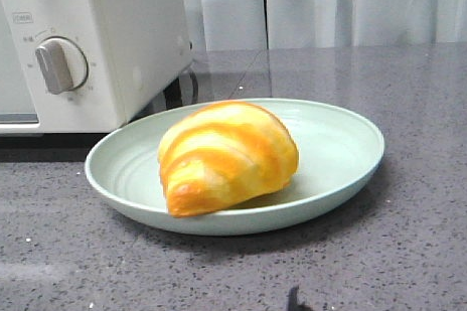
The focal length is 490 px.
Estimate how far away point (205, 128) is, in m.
0.27
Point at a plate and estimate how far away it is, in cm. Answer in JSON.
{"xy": [341, 146], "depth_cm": 36.2}
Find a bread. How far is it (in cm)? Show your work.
Pixel: (229, 153)
Endpoints: (159, 171), (291, 138)
Size in pixels = sqrt((291 - 159)^2 + (171 - 138)^2) = 136 px
Real size ≈ 7.6 cm
Depth = focal length * real size / size in pixels = 490 * 7.6 / 136 = 27.4 cm
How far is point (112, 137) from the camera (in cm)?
35.6
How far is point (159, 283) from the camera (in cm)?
25.0
